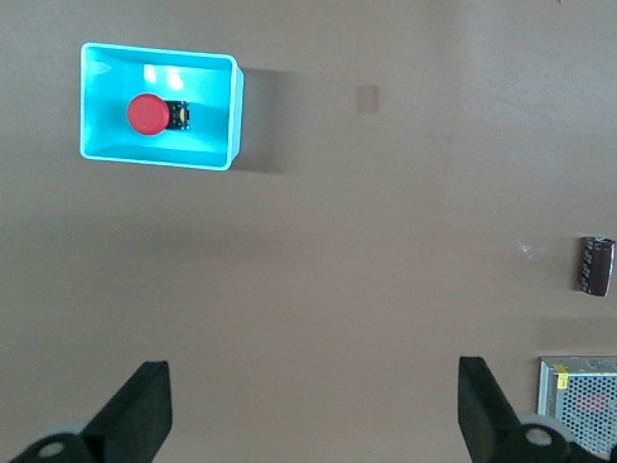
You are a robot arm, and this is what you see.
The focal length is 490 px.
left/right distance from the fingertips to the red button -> left: 6.9 in
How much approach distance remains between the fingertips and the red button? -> ~11.7 in
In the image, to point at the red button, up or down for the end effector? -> up
